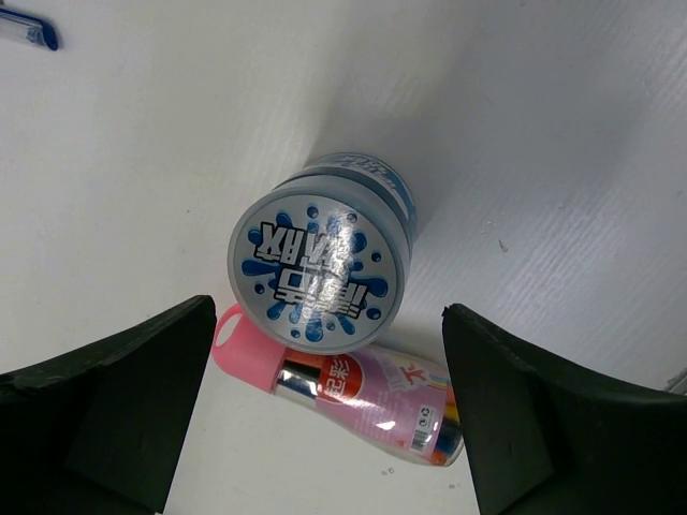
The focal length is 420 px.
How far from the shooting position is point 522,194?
0.186m

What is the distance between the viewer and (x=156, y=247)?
0.780 ft

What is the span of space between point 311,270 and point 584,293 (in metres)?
0.136

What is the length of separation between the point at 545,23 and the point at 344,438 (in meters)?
0.240

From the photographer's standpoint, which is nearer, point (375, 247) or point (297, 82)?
point (375, 247)

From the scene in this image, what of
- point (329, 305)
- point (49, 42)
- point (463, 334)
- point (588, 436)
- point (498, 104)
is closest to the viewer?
point (588, 436)

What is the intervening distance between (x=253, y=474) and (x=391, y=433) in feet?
0.480

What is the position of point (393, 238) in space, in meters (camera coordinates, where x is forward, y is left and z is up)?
(0.134, -0.016, 0.007)

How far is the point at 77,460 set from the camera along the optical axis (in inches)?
2.96

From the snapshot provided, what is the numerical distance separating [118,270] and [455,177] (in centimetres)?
19.9

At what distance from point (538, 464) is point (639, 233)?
0.150 m

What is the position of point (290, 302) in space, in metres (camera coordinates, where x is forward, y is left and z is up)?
(0.148, 0.019, -0.014)

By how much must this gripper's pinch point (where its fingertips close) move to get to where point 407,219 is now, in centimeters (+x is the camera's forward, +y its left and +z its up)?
(1.8, -3.1, 3.3)

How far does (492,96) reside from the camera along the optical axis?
174 mm

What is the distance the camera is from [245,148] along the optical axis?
20.5cm

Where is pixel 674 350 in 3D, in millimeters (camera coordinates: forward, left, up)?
(199, -158, -42)

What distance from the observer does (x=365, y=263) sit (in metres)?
0.138

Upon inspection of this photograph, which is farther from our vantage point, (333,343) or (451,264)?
(451,264)

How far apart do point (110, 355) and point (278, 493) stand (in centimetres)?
25.0

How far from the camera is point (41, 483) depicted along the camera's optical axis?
0.069 meters

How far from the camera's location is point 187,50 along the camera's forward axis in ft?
0.633

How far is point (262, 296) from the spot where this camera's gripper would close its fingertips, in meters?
0.023

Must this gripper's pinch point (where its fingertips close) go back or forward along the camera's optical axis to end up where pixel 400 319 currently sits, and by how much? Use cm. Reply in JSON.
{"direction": "forward", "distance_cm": 7.3}

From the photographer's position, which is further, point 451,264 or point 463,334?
point 451,264

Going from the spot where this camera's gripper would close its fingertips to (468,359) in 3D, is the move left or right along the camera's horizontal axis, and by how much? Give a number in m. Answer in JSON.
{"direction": "right", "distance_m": 0.041}

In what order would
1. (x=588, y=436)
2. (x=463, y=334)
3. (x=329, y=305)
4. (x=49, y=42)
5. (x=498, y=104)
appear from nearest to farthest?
(x=588, y=436) < (x=463, y=334) < (x=329, y=305) < (x=498, y=104) < (x=49, y=42)

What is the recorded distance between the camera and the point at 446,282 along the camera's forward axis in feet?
0.688
